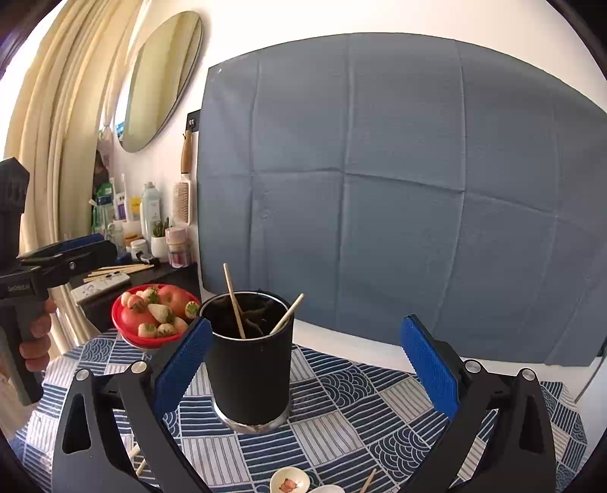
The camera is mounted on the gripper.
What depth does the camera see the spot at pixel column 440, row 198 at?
12.5 in

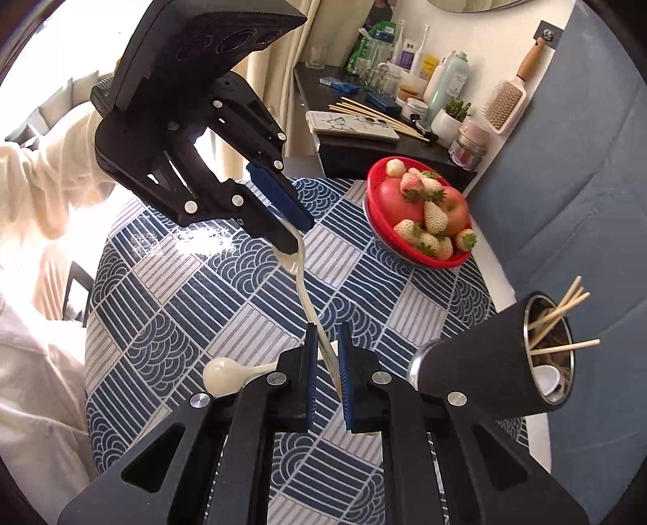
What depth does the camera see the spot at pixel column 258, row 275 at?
11.3 in

